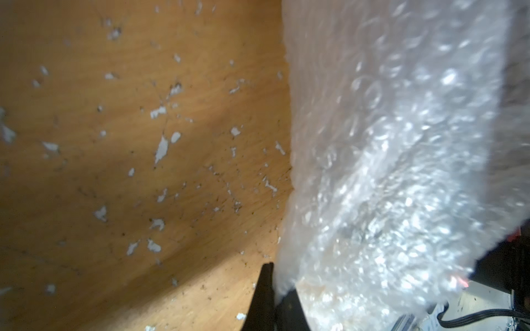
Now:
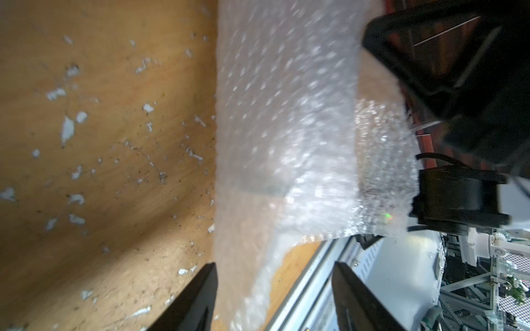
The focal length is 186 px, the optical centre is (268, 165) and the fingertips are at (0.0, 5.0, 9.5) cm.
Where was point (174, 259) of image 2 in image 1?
[234, 301]
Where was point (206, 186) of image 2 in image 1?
[275, 221]
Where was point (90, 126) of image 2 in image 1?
[182, 147]
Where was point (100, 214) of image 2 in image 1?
[175, 242]
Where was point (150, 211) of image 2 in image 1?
[220, 245]
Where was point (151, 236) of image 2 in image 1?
[217, 272]
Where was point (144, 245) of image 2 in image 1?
[209, 282]
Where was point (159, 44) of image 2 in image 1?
[254, 65]
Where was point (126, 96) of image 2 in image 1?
[217, 118]
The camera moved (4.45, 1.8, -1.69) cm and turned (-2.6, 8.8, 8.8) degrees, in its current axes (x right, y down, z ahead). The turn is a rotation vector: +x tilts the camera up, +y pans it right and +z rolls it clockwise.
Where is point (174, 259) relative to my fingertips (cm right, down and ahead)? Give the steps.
In image 1: (234, 301)
Lens distortion: small
With the camera's turn undone = (234, 301) rotated by (2.6, -8.8, -8.8) degrees = (226, 298)
Disparity in x = 226 - 174 = 52 px
Pixels from centre = 226 - 268 = -42 px
Depth = (focal length · move right - pixels from centre · move ahead) / disparity = (186 · 4.45 - (-42) · (-1.69)) / 52 = (827.7 - 70.98) / 52 = 756.72 / 52 = 14.6 cm
Right of the camera ≈ -7.4 cm
Down from the camera ≈ 6.9 cm
Offset = (right, down, depth) - fingertips = (-7.4, 6.9, 14.6) - (0.0, 5.0, 9.5) = (-7.4, 1.9, 5.1) cm
Between the fingers? no
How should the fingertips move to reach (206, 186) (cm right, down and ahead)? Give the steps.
In image 1: (275, 221)
Lens distortion: small
With the camera's turn undone = (275, 221) rotated by (2.6, -8.8, -8.8) degrees = (254, 213)
Disparity in x = 254 - 206 = 48 px
Pixels from centre = 254 - 268 = -14 px
Depth = (focal length · move right - pixels from centre · move ahead) / disparity = (186 · 4.45 - (-14) · (-1.69)) / 48 = (827.7 - 23.66) / 48 = 804.04 / 48 = 16.8 cm
Right of the camera = (x - centre x) · depth / focal length = (206 - 268) · 16.8 / 186 = -5.6 cm
Down from the camera = (y - centre y) · depth / focal length = (186 - 165) · 16.8 / 186 = 1.9 cm
Offset = (right, down, depth) - fingertips = (-5.6, 1.9, 16.8) - (0.0, 5.0, 9.5) = (-5.6, -3.1, 7.3) cm
Between the fingers? no
